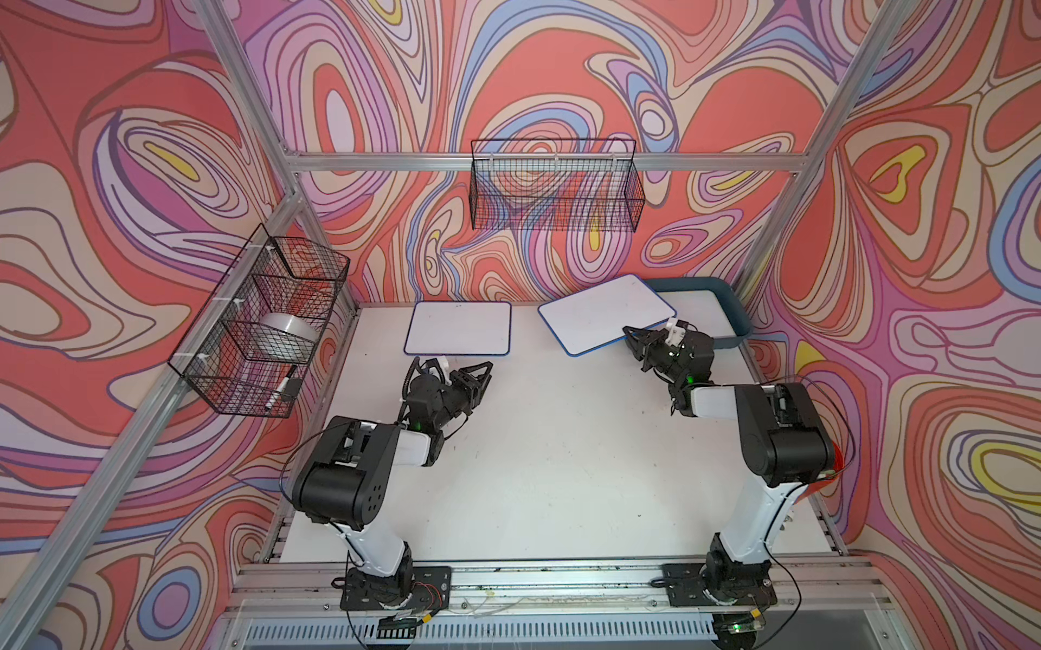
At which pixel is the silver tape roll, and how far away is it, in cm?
(291, 337), 70.7 cm
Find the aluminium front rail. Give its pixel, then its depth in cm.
(260, 591), 75.9 cm
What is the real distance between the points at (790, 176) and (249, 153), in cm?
120.1
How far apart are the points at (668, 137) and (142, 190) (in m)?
0.974
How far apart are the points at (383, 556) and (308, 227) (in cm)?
82.4
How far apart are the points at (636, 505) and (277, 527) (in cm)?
76.7
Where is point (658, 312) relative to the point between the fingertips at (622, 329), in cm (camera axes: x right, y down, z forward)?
10.9, -4.6, 6.7
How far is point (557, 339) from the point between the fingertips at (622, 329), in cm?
16.0
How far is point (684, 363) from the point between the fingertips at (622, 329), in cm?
19.3
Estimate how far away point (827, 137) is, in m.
0.856
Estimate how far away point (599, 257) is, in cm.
115.0
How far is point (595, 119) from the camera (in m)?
0.874
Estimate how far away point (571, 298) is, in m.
1.070
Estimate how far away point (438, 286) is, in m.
1.219
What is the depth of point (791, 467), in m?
0.519
